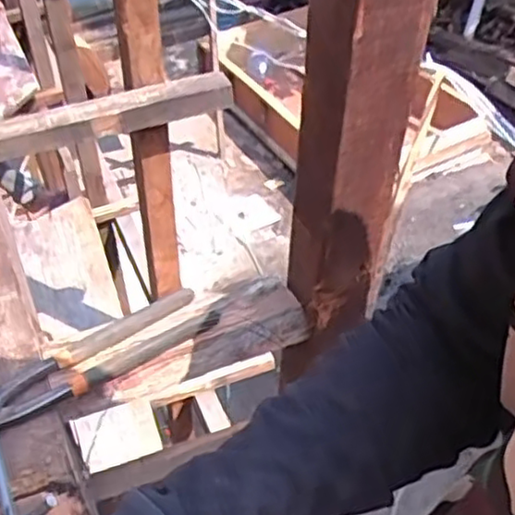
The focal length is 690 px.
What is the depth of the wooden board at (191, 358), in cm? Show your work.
Endpoints: (63, 408), (303, 312)
True size ≈ 21.9 cm
Apparent size = √((303 − 63)² + (408 − 312)²) = 258 px
Distance from the camera = focal length × true size / apparent size = 690 × 21.9 / 258 = 58.6 cm
